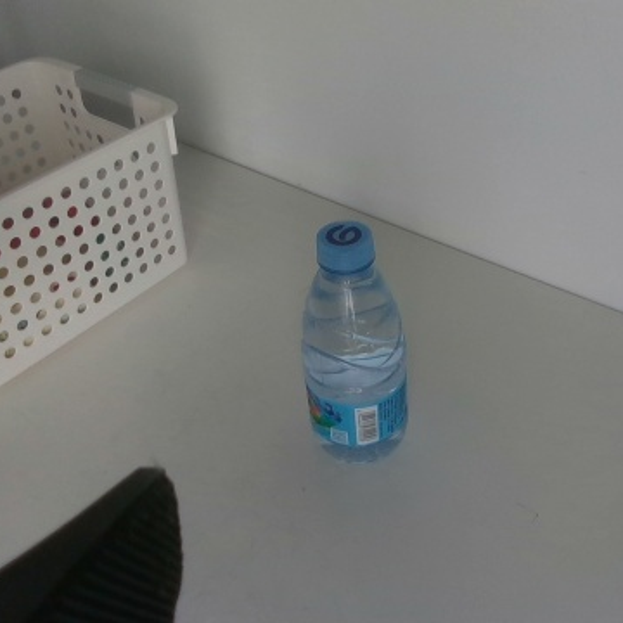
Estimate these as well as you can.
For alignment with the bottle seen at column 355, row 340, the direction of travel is left.
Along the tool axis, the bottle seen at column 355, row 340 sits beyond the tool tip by 30.9cm.
